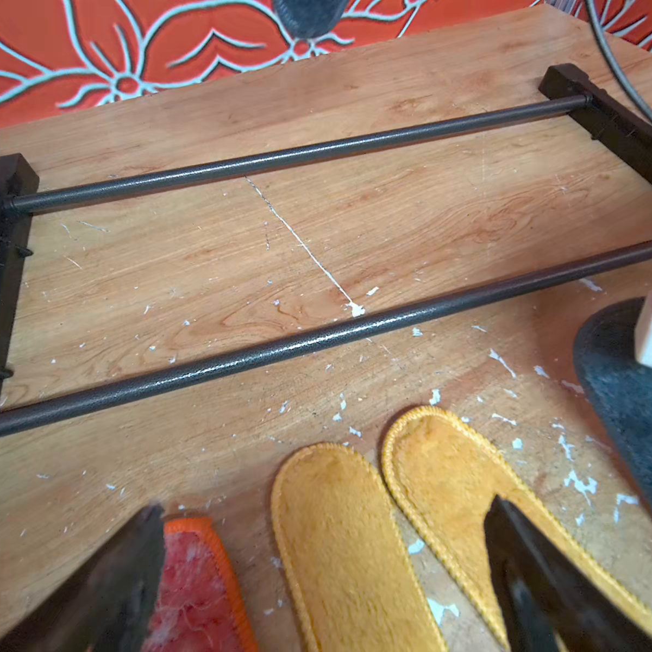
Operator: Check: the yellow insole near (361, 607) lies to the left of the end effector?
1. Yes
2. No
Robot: 2
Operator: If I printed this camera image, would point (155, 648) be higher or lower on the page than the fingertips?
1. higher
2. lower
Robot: 2
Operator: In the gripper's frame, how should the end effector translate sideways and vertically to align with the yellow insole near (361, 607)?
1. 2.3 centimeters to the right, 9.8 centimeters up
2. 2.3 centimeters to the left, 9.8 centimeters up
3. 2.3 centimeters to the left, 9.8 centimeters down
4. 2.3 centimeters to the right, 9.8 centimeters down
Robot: 4
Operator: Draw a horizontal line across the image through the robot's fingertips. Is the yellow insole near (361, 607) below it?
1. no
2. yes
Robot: 2
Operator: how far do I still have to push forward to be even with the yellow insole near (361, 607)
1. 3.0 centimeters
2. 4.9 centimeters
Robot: 1
